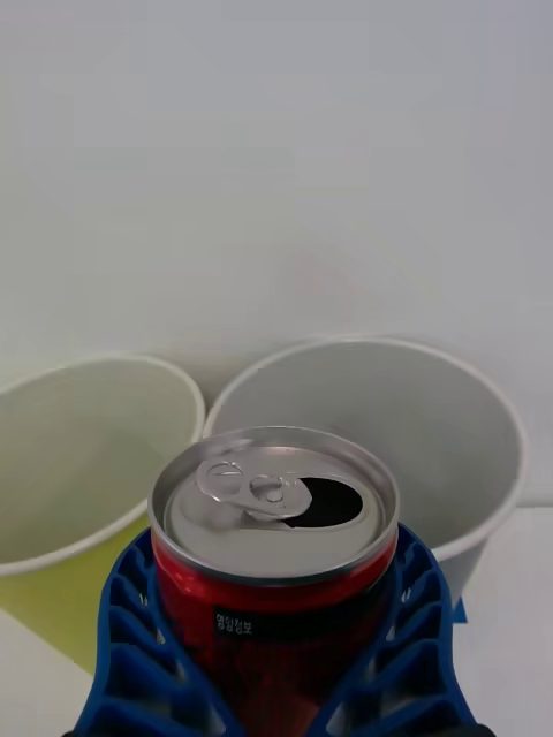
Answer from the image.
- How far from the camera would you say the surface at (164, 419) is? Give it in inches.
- approx. 15.5 in
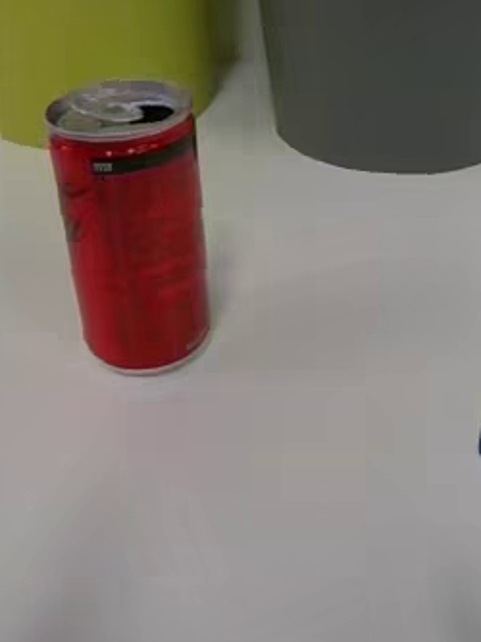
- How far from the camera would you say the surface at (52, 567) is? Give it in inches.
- approx. 9.2 in
